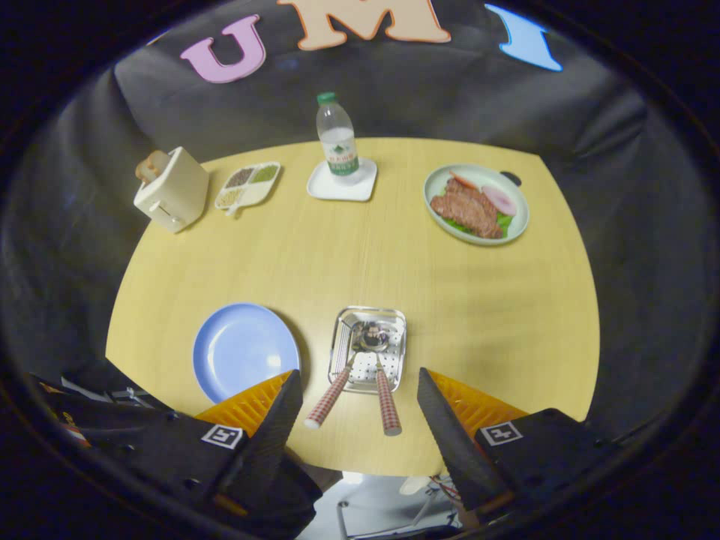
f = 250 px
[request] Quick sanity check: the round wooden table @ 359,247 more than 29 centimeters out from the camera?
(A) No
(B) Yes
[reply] B
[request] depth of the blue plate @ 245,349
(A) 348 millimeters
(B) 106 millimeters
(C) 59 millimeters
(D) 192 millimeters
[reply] A
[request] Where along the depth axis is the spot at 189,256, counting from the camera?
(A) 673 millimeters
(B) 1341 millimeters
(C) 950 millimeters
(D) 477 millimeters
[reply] D
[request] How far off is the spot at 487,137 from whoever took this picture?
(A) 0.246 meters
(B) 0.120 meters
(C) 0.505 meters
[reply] C
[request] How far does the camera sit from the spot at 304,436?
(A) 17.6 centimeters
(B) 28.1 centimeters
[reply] B
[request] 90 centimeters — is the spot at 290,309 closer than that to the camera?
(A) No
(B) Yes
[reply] B
